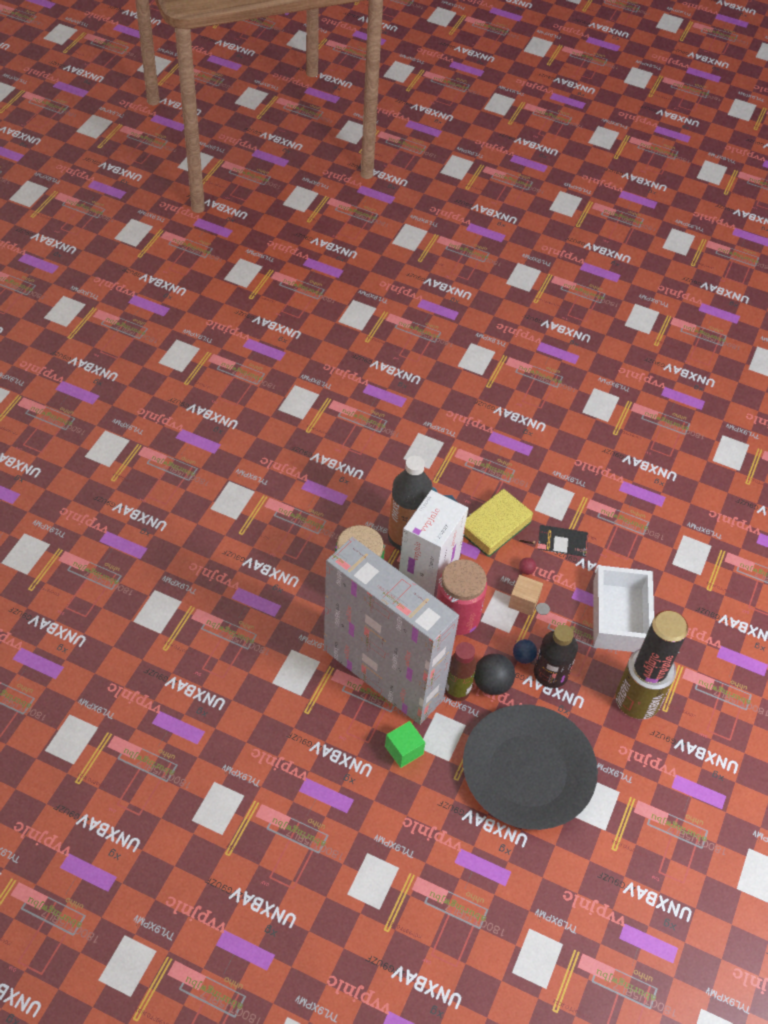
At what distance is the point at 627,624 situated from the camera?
212.2cm

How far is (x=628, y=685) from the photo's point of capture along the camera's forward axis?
1968mm

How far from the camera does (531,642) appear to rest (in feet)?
6.736

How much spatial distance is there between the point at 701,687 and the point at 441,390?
0.745 metres

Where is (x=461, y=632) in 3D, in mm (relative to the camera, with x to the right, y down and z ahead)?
(127, 198, 2083)

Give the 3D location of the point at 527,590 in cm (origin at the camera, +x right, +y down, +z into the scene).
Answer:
(23.8, 13.0, 210.4)

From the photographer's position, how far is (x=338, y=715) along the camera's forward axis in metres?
1.999

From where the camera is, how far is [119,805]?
189.3 centimetres

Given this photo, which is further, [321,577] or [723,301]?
[723,301]

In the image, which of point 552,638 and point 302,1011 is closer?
point 302,1011

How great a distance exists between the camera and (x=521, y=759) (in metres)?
1.966

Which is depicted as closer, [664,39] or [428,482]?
[428,482]

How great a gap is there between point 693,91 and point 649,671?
5.551ft

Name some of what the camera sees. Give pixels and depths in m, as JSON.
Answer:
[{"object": "can", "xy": [661, 646], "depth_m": 1.847}, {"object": "jar", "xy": [463, 592], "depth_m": 2.001}]

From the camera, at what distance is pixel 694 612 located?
2146 millimetres

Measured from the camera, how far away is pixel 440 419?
2.369 metres

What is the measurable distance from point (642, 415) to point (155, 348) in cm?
94.0

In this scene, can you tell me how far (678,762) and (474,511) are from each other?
0.547m
